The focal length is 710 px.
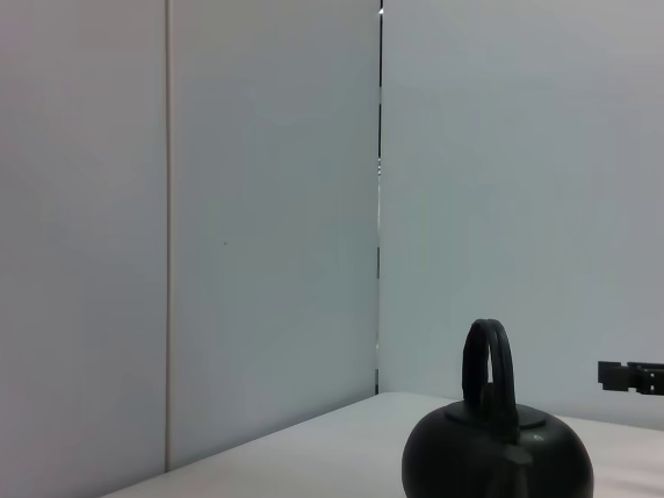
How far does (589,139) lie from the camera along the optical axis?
0.856 m

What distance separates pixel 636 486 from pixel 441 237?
41.5cm

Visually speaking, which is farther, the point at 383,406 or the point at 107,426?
the point at 383,406

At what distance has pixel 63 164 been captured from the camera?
1.841 ft

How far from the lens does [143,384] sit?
0.631 m

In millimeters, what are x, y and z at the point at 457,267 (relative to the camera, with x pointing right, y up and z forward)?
(167, -25, 940)

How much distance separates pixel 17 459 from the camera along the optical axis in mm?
530

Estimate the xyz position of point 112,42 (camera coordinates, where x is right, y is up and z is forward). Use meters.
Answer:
(-0.185, 0.174, 0.600)

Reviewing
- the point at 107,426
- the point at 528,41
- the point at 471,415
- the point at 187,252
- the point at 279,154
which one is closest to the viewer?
the point at 471,415

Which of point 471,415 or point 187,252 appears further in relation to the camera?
point 187,252

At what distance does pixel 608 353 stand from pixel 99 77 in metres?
0.642

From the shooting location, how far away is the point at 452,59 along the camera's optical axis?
3.089ft

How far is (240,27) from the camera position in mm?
739

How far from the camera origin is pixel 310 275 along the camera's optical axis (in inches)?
33.42

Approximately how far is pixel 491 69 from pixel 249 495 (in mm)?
607

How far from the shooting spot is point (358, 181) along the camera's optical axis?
3.093 feet

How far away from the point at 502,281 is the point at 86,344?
536 millimetres

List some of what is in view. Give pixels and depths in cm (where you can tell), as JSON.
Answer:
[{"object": "teapot", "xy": [496, 477], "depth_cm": 43.6}, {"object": "handle", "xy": [488, 370]}]
